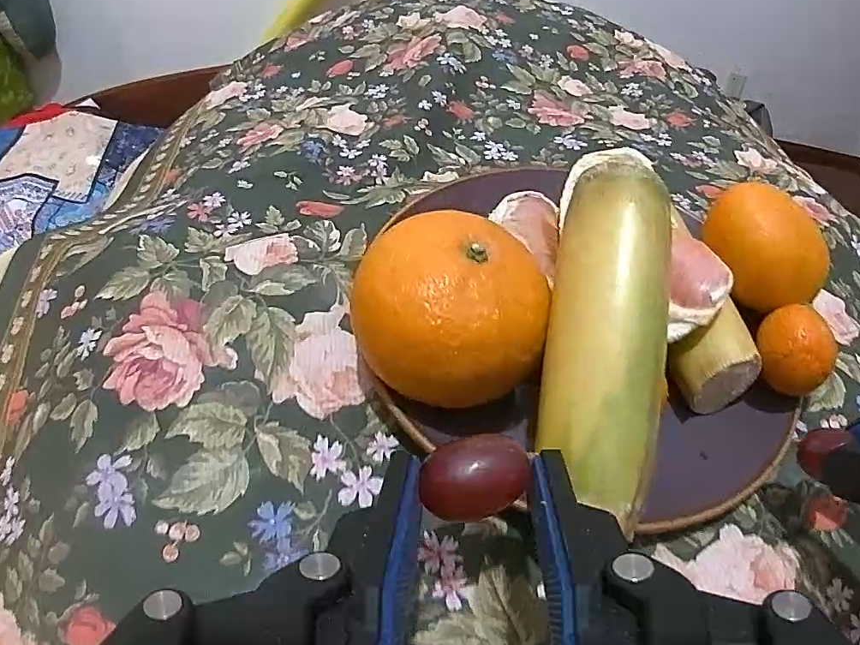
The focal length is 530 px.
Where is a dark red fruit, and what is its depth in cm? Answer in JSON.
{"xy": [471, 479], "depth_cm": 11.5}
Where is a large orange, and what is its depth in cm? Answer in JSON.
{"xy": [447, 294], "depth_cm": 14.9}
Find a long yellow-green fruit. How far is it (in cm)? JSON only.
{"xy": [609, 309], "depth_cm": 14.3}
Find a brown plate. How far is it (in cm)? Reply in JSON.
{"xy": [714, 460], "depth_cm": 18.2}
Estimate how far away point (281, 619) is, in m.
0.065
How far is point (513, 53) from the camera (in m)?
0.472
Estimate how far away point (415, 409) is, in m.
0.171
